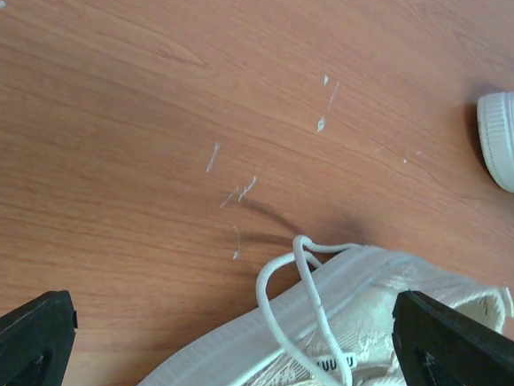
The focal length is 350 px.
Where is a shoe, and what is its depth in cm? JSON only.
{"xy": [496, 114], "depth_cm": 34.1}
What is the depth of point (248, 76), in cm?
23.3
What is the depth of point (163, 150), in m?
0.195
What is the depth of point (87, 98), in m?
0.178
